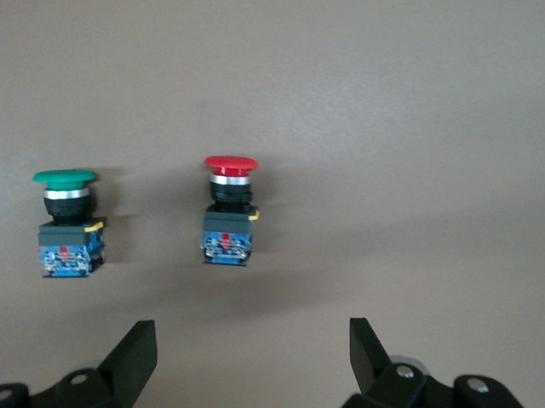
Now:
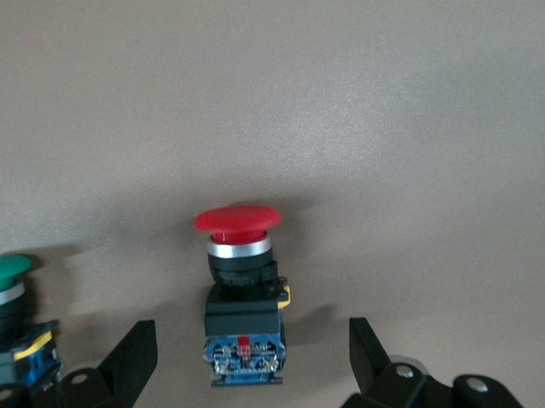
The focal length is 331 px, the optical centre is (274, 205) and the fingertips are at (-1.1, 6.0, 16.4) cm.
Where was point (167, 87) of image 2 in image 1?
[195, 72]
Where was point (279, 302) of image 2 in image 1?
[250, 216]
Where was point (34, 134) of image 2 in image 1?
[102, 92]
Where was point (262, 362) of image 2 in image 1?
[235, 251]
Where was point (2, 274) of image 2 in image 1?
[76, 179]
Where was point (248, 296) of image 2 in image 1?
[232, 210]
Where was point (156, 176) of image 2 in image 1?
[181, 130]
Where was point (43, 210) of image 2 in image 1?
[103, 143]
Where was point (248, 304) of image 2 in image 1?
[231, 214]
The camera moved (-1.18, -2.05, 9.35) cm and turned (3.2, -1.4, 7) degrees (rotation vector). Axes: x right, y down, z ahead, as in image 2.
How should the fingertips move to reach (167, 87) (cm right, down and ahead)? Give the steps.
Match in image 1: (195, 72)
Lens distortion: small
With the camera's turn undone = (195, 72) rotated by (-3.2, 1.4, -7) degrees = (191, 103)
Parallax in x = 191 - 167 = 24 px
Pixels from centre = 191 - 274 = -83 px
Depth = (focal length × move right - pixels from centre × move ahead) / parallax = (331 × (-1.18) - (-83) × 9.35) / 24 = (-390.58 - (-776.05)) / 24 = 385.47 / 24 = 16.1 cm
Right of the camera = (x - centre x) × depth / focal length = (167 - 274) × 16.1 / 331 = -5.2 cm
Down from the camera = (y - centre y) × depth / focal length = (87 - 205) × 16.1 / 331 = -5.7 cm
Offset = (right, down, depth) - fingertips = (-5.2, -5.7, 16.1) - (-1.1, 6.0, 16.4) = (-4.1, -11.7, -0.3) cm
Between the fingers? no
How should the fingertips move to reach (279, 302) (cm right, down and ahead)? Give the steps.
Match in image 1: (250, 216)
Lens distortion: small
With the camera's turn undone = (250, 216) rotated by (-3.2, 1.4, -7) degrees = (261, 237)
Parallax in y = 237 - 302 = -65 px
Pixels from centre = 237 - 205 = 32 px
Depth = (focal length × move down - pixels from centre × move ahead) / parallax = (331 × (-2.05) - 32 × 9.35) / (-65) = (-678.55 - 299.2) / (-65) = -977.75 / (-65) = 15.0 cm
Right of the camera = (x - centre x) × depth / focal length = (279 - 274) × 15.0 / 331 = 0.2 cm
Down from the camera = (y - centre y) × depth / focal length = (302 - 205) × 15.0 / 331 = 4.4 cm
Offset = (right, down, depth) - fingertips = (0.2, 4.4, 15.0) - (-1.1, 6.0, 16.4) = (1.3, -1.6, -1.4) cm
Between the fingers? maybe
